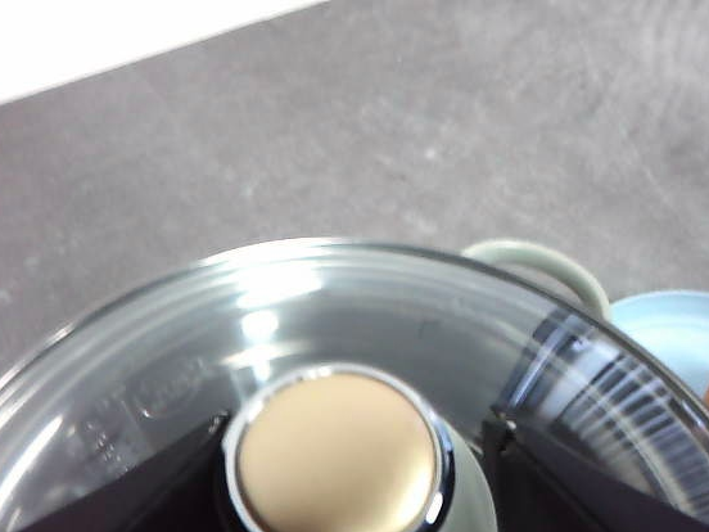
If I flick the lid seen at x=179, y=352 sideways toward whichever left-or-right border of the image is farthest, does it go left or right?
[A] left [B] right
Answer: [B]
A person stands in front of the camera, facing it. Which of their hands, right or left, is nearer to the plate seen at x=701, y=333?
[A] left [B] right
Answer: [A]
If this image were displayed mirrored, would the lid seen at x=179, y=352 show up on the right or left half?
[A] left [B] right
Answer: [B]
